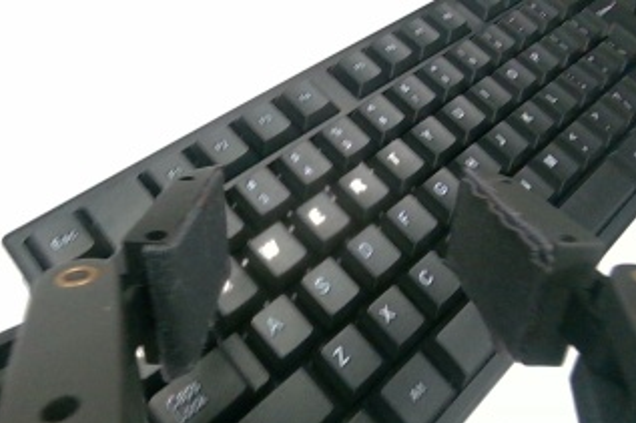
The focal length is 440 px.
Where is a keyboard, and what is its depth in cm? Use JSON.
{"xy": [546, 93], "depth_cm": 18.1}
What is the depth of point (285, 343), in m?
0.121
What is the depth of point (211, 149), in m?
0.145
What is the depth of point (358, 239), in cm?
13.9
